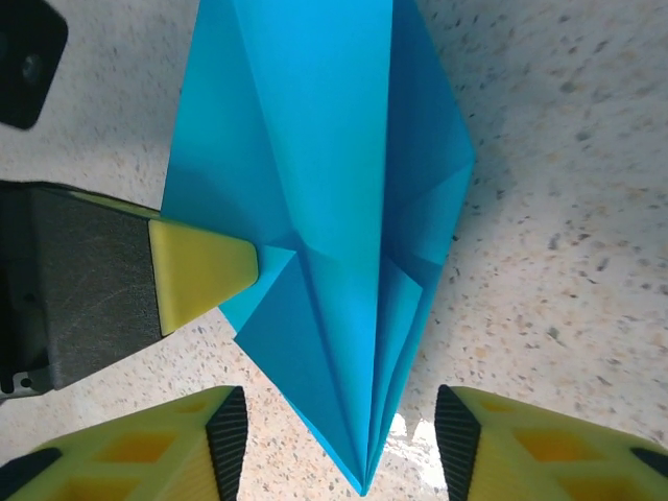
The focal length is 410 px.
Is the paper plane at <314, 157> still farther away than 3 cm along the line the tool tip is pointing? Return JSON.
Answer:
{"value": true}
